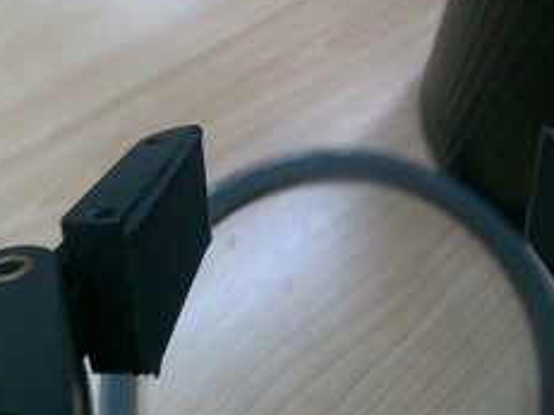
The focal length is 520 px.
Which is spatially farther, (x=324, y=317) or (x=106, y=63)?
(x=106, y=63)

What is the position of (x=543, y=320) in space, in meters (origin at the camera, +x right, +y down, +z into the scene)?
(0.158, 0.067, 0.295)

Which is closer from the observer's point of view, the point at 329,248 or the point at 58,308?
the point at 58,308

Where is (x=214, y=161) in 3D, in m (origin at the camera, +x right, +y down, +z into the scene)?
(-0.039, -0.030, 0.341)

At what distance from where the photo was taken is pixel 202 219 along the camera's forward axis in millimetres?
112

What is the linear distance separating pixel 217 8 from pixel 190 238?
32.6 centimetres

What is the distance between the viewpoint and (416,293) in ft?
1.010

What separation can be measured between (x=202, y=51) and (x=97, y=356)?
1.047 ft

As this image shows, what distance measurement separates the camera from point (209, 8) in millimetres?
388

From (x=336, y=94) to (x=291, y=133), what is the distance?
0.147ft

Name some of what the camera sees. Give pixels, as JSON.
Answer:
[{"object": "grey ring", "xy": [456, 205]}]

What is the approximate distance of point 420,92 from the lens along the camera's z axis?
348 mm

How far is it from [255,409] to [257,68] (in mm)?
221

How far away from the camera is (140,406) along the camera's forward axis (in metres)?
0.289

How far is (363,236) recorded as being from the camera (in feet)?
1.053

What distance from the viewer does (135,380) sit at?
0.294 m

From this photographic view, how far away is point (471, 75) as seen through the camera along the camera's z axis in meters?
0.262

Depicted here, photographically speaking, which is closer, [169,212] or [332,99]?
[169,212]
